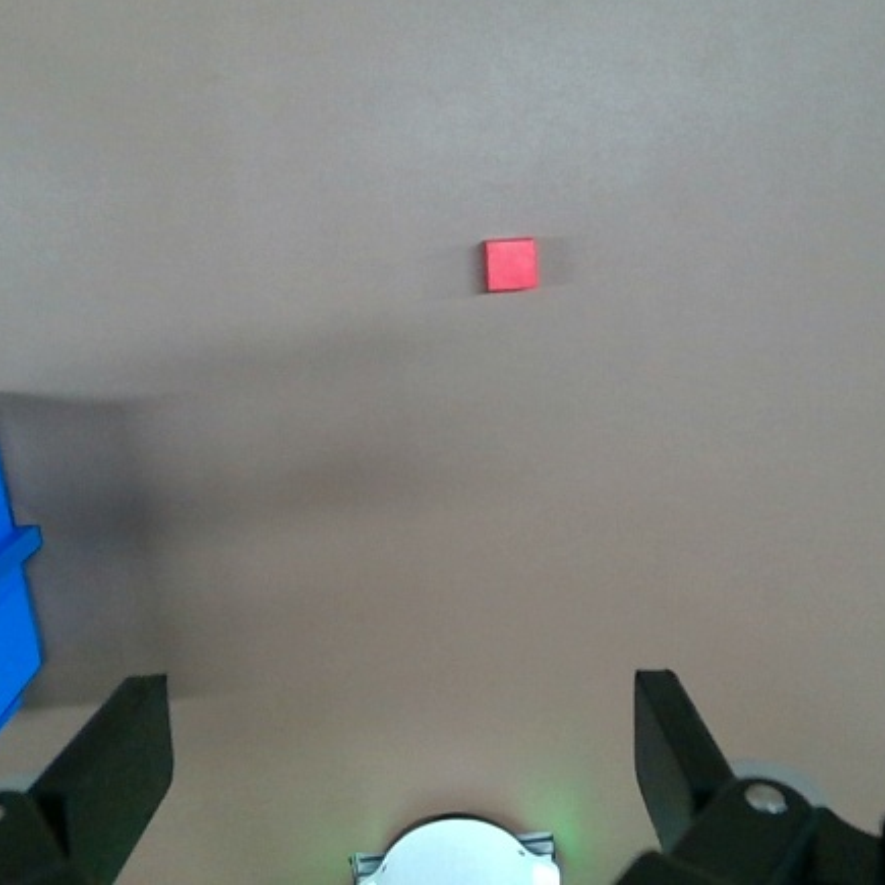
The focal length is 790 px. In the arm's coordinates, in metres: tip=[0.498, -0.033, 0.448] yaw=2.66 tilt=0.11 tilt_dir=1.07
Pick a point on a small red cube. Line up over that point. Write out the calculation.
Small red cube: at (513, 255)
Spot straight below the gripper: (436, 343)
Error right in the image: about 0.057 m
Error up in the image: about 0.068 m
Image right, in the arm's axes = (cos(yaw), sin(yaw)) = (cos(2.66), sin(2.66)) = (-0.886, 0.463)
Image up, in the arm's axes = (-sin(yaw), cos(yaw)) = (-0.463, -0.886)
Move = error right * image right + error up * image up = 0.057 * (-0.886, 0.463) + 0.068 * (-0.463, -0.886) = (-0.082, -0.034) m
Goal = tip + move = (0.498, -0.033) + (-0.082, -0.034) = (0.416, -0.067) m
Length of the move = sqrt((-0.082)^2 + (-0.034)^2) = 0.089 m
Already lined up (within 0.02 m)? 0.089 >= 0.02, so no
